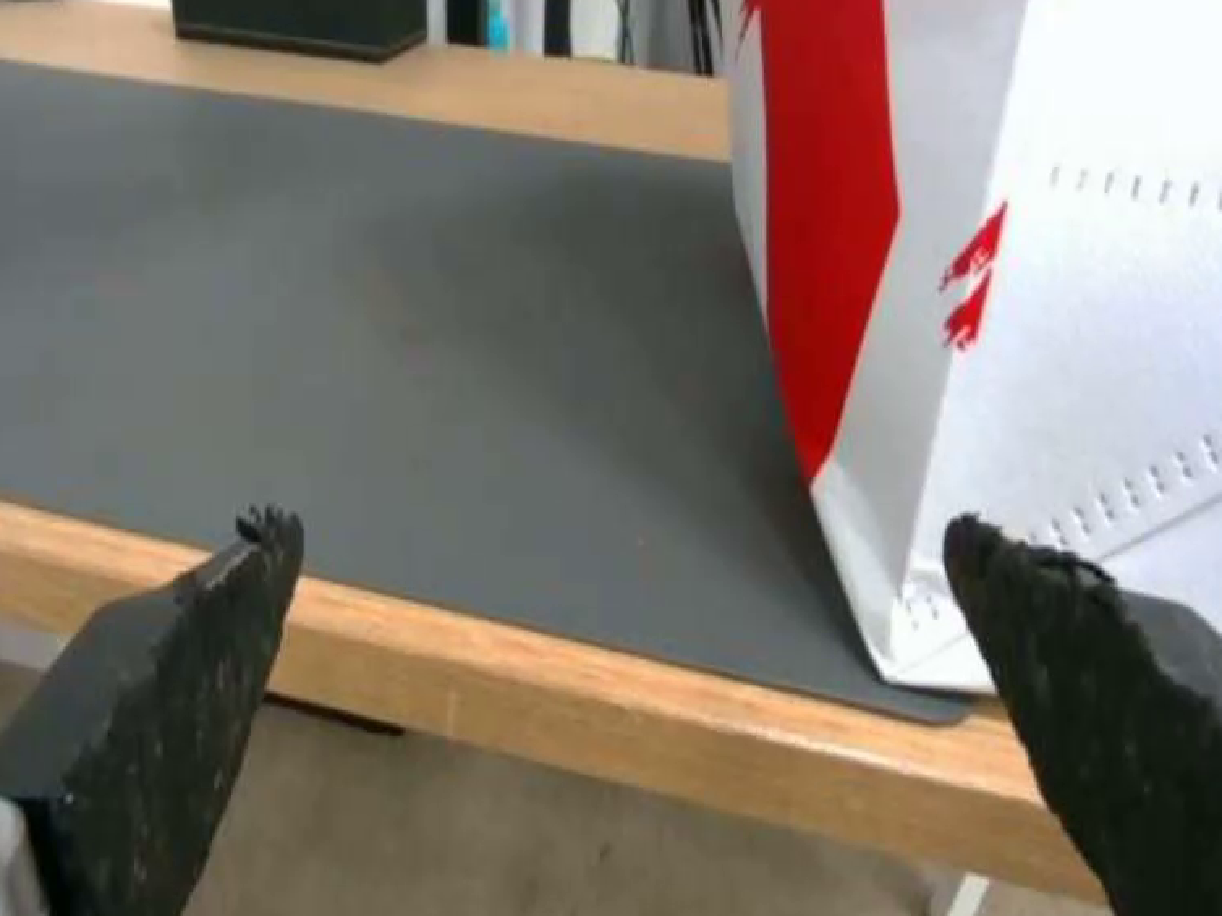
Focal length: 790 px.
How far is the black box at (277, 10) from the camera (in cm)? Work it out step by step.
True size ~ 22.5 cm
Opposite edges: (173, 10), (424, 10)
Apparent size = 424 - 173 = 251 px
Depth = focal length * true size / apparent size = 790 * 22.5 / 251 = 70.8 cm
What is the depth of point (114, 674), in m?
0.09
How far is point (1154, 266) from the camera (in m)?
0.17
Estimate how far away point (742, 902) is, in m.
1.08
